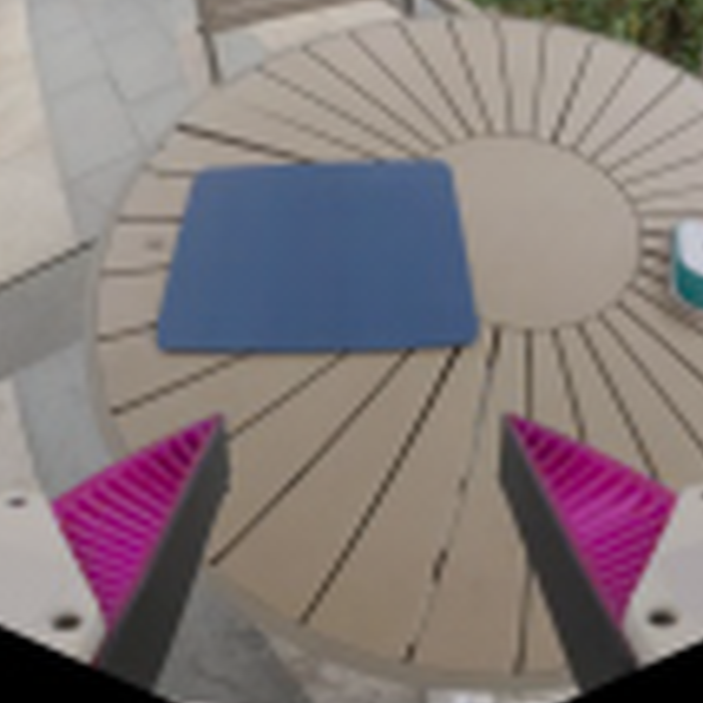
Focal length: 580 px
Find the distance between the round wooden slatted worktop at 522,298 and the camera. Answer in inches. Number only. 18.3
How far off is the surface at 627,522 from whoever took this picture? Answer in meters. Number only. 0.108
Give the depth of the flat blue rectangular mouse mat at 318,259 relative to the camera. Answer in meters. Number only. 0.491
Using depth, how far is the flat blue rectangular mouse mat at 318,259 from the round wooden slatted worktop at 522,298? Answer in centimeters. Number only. 17.6
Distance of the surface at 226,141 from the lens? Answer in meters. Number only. 0.586
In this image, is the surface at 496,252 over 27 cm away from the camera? Yes
